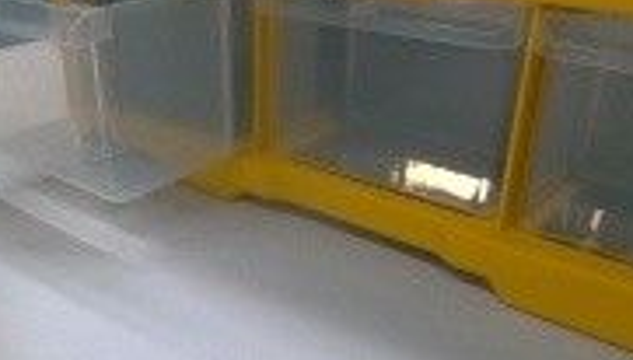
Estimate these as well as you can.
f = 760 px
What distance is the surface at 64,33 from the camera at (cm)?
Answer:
27.3
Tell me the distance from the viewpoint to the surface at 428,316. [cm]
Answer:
27.9
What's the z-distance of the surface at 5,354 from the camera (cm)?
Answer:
24.4
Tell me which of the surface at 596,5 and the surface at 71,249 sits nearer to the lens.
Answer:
surface at 596,5
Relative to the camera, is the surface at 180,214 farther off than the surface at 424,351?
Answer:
yes
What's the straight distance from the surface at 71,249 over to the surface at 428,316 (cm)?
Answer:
15.0
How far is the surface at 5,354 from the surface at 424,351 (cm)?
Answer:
14.3
